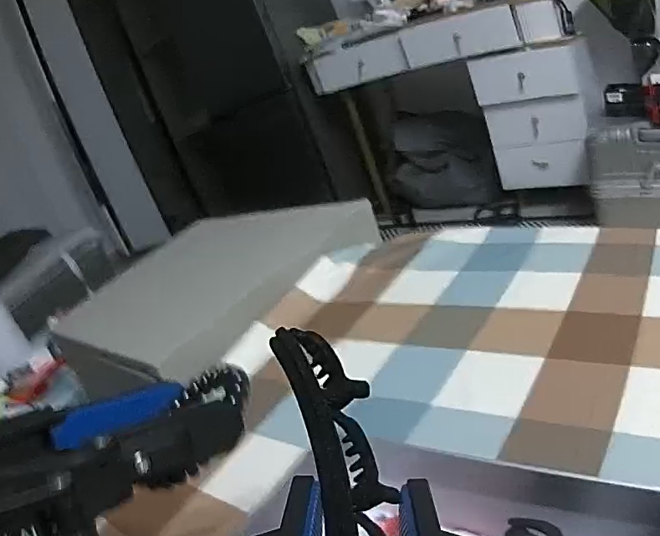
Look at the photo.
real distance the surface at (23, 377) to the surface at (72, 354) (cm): 42
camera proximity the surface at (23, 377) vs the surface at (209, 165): surface at (23, 377)
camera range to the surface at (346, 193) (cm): 213
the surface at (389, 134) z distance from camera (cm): 211
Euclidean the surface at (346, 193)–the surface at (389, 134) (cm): 31
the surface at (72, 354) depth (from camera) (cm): 69
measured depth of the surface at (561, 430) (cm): 28
